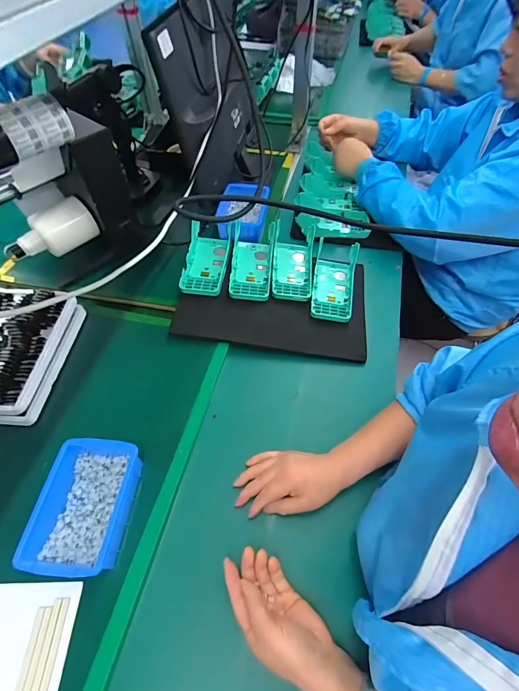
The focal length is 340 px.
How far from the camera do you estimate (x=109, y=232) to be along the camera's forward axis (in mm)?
695

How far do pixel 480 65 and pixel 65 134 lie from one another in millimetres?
1460

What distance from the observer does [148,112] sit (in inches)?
42.64

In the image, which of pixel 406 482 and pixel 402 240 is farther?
pixel 402 240

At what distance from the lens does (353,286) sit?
680 millimetres

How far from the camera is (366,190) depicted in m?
0.767

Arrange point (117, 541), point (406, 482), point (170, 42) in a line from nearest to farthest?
point (406, 482) → point (117, 541) → point (170, 42)

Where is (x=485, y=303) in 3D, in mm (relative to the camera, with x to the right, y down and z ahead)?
(576, -105, 858)

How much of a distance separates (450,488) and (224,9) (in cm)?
88.1

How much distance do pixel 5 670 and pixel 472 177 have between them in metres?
1.076

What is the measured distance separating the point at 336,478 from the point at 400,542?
11.4 centimetres

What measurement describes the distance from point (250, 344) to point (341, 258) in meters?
0.300

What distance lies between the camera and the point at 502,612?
19.2cm

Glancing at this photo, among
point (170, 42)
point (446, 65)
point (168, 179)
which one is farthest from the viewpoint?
point (446, 65)

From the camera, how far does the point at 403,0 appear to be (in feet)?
6.006

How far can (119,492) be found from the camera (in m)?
0.428

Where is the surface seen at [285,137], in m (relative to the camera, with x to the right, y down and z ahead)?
(0.086, -0.638, 1.105)

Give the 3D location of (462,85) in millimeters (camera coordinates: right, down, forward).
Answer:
(782, -986, 1344)

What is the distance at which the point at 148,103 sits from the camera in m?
1.061

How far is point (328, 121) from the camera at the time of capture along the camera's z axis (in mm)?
892

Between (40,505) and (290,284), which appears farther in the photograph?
(290,284)

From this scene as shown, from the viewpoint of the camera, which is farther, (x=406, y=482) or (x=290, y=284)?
(x=290, y=284)

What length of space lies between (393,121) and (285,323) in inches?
27.70
